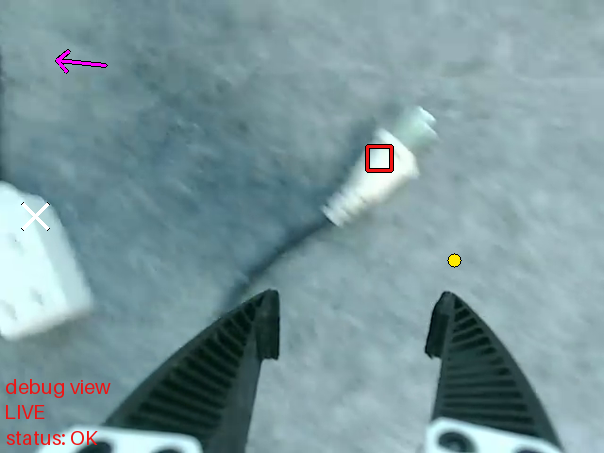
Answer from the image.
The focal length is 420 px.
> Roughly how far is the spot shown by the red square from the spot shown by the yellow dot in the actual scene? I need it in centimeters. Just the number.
5.2
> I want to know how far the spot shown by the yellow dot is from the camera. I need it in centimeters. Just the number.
17.4
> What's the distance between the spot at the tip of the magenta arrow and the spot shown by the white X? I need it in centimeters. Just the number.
6.7
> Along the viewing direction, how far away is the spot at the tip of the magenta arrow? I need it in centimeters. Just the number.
18.1
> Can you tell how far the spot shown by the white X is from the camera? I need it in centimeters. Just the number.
17.1
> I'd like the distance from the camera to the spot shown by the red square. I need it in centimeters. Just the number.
16.4
